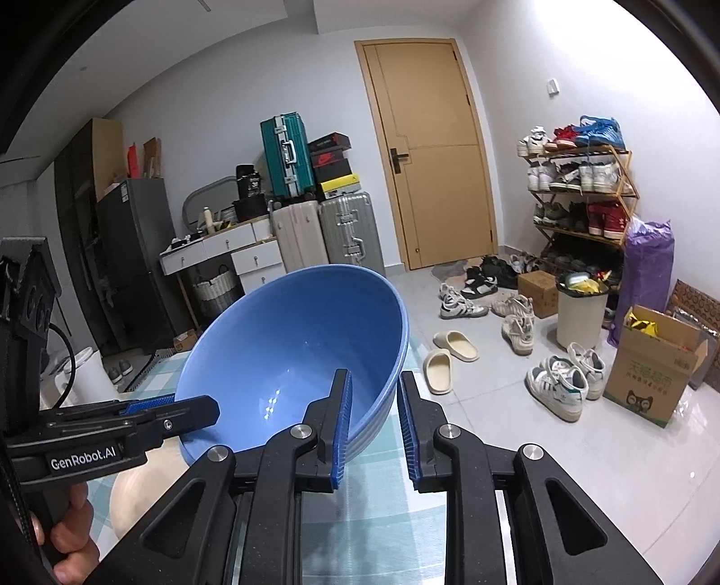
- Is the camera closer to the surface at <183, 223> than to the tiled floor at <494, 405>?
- no
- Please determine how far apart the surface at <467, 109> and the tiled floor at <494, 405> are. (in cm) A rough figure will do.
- Straight line: 289 cm.
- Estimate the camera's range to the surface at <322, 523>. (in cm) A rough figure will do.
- The camera is 24 cm from the surface at <322, 523>.
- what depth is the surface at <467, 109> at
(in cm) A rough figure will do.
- That's 225 cm.
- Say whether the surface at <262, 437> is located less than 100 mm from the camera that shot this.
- no
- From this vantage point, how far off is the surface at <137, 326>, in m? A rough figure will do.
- Around 1.96 m.
